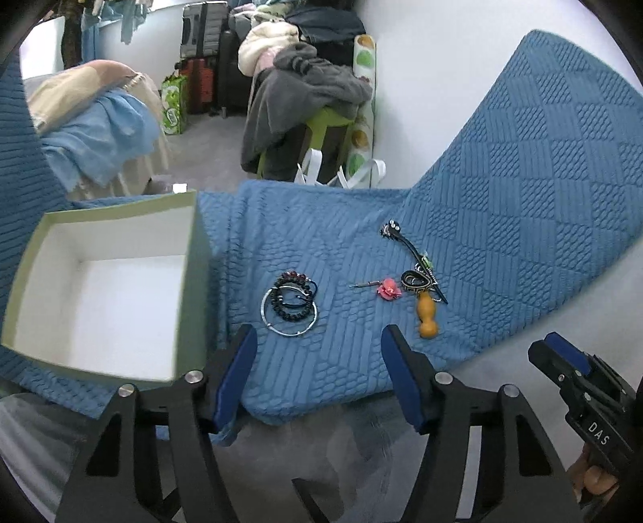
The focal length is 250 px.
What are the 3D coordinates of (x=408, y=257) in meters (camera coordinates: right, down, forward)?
(0.154, -0.014, 0.403)

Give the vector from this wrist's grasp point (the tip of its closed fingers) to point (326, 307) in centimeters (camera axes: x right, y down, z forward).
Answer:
(1.0, 1.8, 17.8)

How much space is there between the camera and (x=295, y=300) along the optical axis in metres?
0.304

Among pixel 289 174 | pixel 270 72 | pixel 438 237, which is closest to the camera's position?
pixel 438 237

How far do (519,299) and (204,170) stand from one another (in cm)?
123.0

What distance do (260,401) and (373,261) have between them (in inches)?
10.14

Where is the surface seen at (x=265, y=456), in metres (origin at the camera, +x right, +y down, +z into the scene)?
(-0.137, 0.493, 0.488)

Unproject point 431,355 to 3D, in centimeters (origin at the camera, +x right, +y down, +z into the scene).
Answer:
(16.0, 12.7, 30.5)

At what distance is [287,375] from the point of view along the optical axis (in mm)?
249

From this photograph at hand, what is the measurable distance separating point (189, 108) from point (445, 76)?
5.077 feet

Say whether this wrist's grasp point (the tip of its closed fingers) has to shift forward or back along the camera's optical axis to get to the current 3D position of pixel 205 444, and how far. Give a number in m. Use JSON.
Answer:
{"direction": "back", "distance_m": 0.081}

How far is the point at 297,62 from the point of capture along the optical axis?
570mm

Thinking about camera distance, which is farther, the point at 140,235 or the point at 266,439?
the point at 266,439

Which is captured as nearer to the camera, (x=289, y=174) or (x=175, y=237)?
(x=175, y=237)

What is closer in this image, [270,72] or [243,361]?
[243,361]

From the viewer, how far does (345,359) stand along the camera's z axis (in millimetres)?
277

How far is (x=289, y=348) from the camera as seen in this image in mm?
267

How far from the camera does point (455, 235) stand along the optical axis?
385 millimetres

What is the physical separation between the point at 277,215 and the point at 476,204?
334mm

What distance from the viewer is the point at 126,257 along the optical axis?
266 mm

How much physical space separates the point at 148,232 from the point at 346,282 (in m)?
0.265

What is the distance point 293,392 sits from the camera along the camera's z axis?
0.784 ft

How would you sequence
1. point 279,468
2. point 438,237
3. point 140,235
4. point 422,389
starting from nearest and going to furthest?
point 422,389, point 140,235, point 438,237, point 279,468

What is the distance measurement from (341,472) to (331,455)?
0.065 metres

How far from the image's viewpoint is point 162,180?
3.062 feet

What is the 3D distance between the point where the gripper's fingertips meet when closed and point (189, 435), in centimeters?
9.0

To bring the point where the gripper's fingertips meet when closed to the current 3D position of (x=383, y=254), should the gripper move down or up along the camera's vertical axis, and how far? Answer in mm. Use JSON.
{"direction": "up", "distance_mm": 52}
